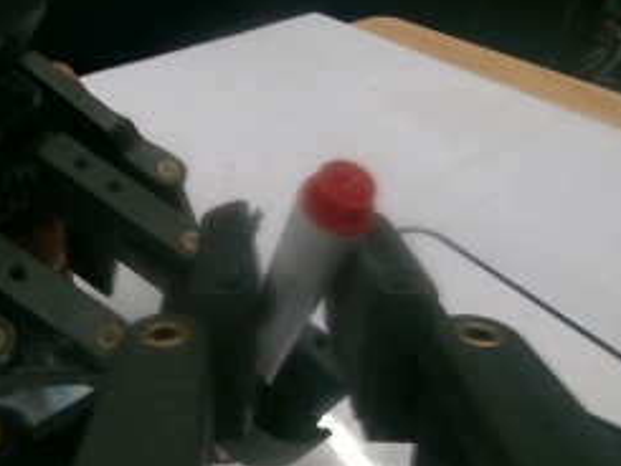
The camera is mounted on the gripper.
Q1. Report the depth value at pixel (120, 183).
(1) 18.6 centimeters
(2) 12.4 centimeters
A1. (2)

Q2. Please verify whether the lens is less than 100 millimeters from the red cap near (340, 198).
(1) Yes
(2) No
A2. (1)

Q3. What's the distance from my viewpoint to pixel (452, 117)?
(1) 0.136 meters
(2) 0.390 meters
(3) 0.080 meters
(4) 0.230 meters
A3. (2)

